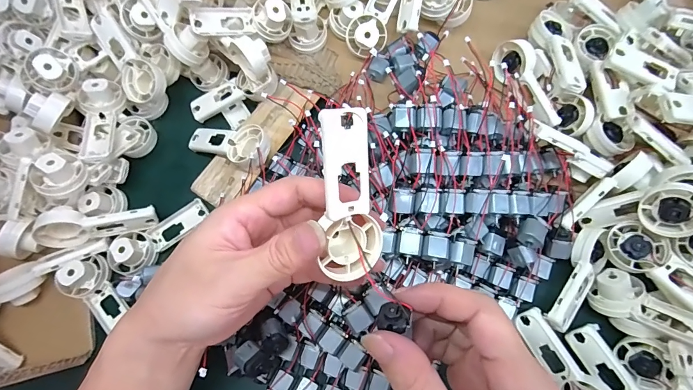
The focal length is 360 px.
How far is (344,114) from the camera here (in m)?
0.178

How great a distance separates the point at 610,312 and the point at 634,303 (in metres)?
0.018

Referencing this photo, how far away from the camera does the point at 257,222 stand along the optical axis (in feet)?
0.677

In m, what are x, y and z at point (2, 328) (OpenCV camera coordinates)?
(-0.302, 0.118, 0.316)

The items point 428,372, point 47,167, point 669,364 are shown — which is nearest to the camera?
point 428,372

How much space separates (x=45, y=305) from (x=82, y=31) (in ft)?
0.841

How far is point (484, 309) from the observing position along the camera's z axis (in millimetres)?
172

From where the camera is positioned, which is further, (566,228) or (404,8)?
(404,8)

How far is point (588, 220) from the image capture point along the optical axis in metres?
0.315

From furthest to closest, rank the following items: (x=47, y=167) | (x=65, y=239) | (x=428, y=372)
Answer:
1. (x=65, y=239)
2. (x=47, y=167)
3. (x=428, y=372)

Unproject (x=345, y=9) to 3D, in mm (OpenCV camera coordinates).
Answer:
(-1, -182, 351)

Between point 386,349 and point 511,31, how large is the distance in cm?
38.0

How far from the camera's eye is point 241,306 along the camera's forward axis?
0.188 metres

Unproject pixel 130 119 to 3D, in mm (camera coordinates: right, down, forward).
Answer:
(-216, -76, 361)

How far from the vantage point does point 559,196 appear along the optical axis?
11.82 inches

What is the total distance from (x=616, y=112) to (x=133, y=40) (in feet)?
1.509

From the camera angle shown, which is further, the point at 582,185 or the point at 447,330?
the point at 582,185

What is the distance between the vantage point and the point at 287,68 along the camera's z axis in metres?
0.374

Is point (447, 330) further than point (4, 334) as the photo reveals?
No

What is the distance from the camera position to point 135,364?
206mm

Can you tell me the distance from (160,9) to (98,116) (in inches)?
4.64

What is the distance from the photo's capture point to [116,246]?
0.314 metres
